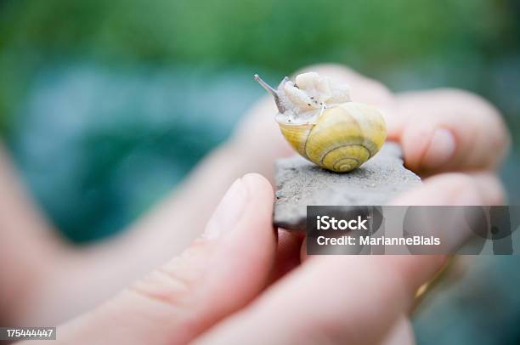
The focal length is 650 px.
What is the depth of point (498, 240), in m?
0.135
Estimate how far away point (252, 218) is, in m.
0.125
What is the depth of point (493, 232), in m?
0.134
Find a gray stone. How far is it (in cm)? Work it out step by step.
Pixel: (338, 185)
Edges: (277, 197), (411, 172)
Apparent size = √((411 - 277)² + (197 - 172)²) = 136 px
Real size ≈ 2.9 cm
Distance = focal length · real size / apparent size = 650 · 2.9 / 136 = 13.9 cm
